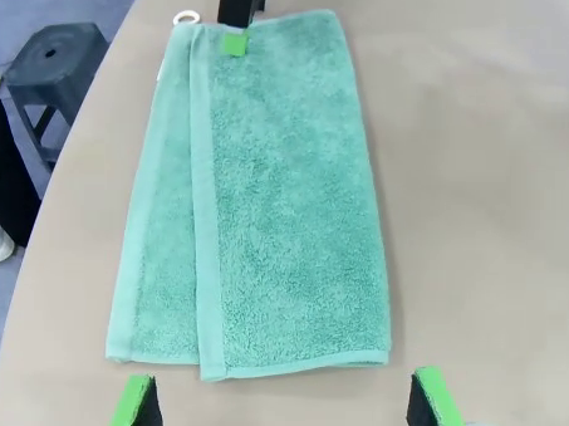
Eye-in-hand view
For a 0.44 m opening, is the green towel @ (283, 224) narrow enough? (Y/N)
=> Y.
